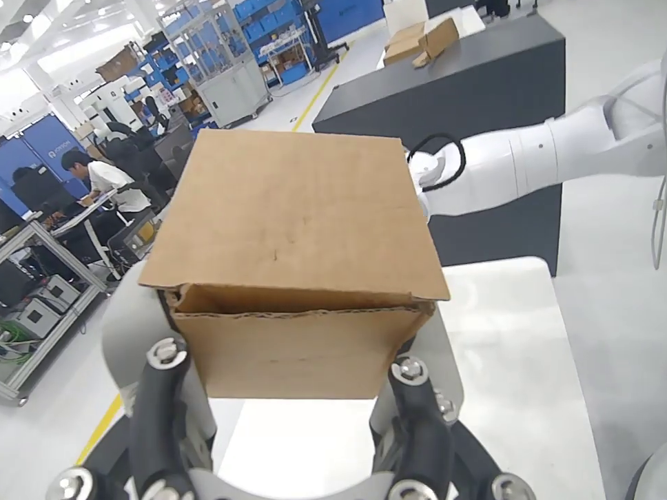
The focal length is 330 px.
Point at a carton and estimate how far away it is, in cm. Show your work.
Position in the image: (289, 241)
Opposite edges: (145, 263), (440, 266)
Size in pixels = sqrt((440 - 145)^2 + (266 - 263)^2) = 295 px
Real size ≈ 8.4 cm
Depth = focal length * real size / size in pixels = 330 * 8.4 / 295 = 9.4 cm
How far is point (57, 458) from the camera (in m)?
1.871
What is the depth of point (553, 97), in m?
0.871
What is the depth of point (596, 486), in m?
0.376
